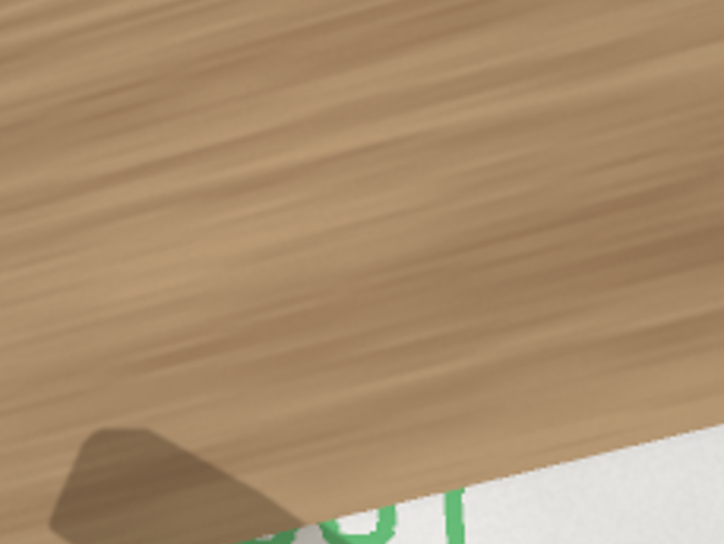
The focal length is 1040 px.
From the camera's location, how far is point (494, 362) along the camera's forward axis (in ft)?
0.366

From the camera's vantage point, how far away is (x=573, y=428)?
11.1cm

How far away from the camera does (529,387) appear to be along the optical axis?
0.111 metres

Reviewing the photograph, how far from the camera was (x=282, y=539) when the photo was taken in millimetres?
113

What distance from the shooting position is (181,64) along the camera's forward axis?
11.5cm

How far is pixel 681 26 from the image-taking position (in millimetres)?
113

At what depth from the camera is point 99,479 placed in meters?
0.112

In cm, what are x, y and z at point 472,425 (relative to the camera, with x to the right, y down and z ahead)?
(1.2, 1.6, 11.1)

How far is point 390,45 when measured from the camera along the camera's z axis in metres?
0.114

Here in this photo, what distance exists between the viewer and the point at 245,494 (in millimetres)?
112

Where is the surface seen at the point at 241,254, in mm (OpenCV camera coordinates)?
(-13, -2, 113)
